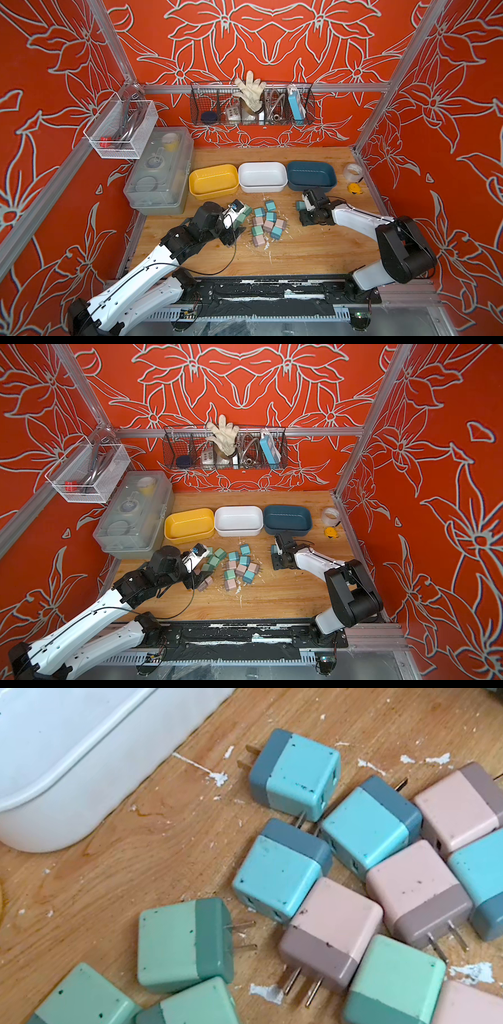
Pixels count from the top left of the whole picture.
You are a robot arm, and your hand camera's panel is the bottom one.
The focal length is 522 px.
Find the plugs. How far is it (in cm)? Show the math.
Position in the image: (415, 891)
Opposite edges: (392, 855), (443, 936)
Apparent size = sqrt((443 - 392)^2 + (936 - 855)^2) = 96 px
True size: about 4.9 cm
Distance = focal length * true size / apparent size = 522 * 4.9 / 96 = 26.6 cm
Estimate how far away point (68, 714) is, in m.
0.368
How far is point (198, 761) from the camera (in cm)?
35.1
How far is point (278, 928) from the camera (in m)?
0.299
